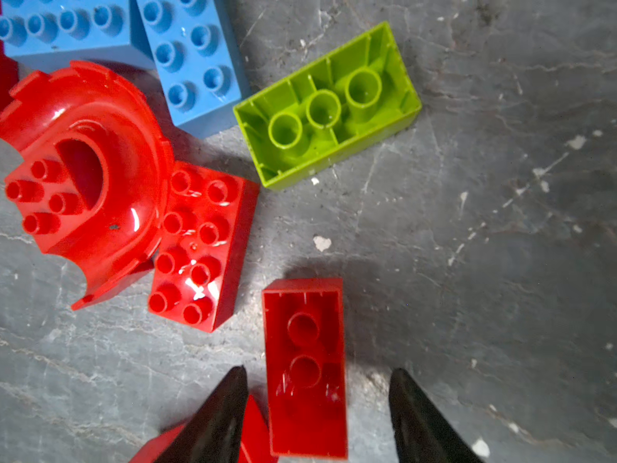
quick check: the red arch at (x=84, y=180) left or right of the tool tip To center on the red arch at (x=84, y=180), the arm must translate left.
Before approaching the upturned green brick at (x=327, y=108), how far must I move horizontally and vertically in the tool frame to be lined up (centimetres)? In the gripper's own frame, pointing the fingers straight at the upturned green brick at (x=327, y=108) calls for a shift of 0.5 centimetres right and 8.2 centimetres up.
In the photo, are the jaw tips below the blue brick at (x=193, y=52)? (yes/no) Yes.
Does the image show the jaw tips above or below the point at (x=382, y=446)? In the image, the jaw tips are above the point at (x=382, y=446).
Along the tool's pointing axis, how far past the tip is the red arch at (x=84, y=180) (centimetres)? In the gripper's forward direction, the gap from the tips to the red arch at (x=84, y=180) measures 5.5 centimetres.
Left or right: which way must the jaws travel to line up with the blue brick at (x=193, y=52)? Measured against the claw, the blue brick at (x=193, y=52) lies left.
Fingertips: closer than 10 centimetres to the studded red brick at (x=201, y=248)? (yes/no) Yes
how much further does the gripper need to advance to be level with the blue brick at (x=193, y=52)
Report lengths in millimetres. For the fingertips to be even with the blue brick at (x=193, y=52), the arm must advance 63 millimetres.
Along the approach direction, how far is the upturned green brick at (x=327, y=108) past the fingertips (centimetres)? Ignoring sideways offset, the upturned green brick at (x=327, y=108) is ahead of the fingertips along the gripper's pointing direction by 5.0 centimetres.
